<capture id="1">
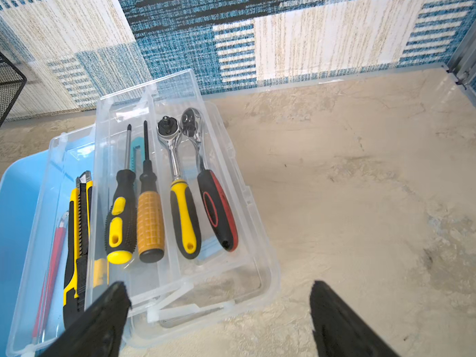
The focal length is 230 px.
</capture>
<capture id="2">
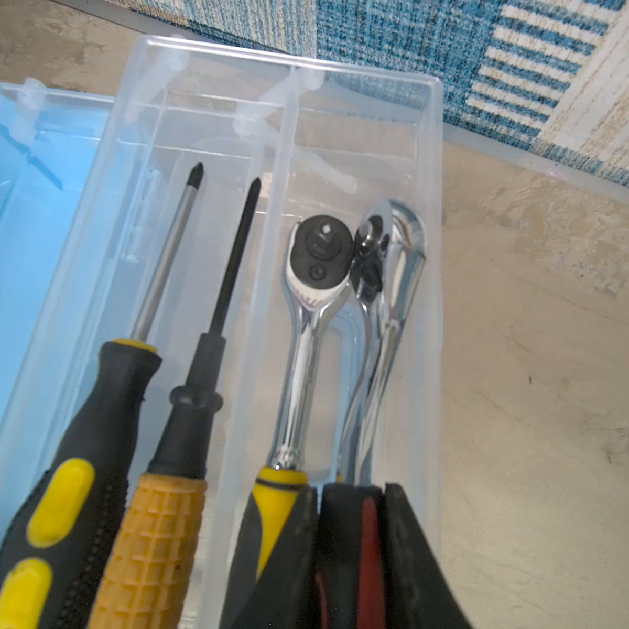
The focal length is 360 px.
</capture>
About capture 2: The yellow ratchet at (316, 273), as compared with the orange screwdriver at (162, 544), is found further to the right in the image.
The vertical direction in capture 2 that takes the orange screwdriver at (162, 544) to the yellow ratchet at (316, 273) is up.
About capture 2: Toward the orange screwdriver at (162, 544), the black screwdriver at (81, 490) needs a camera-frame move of 1 in right, 1 in down and 0 in back.
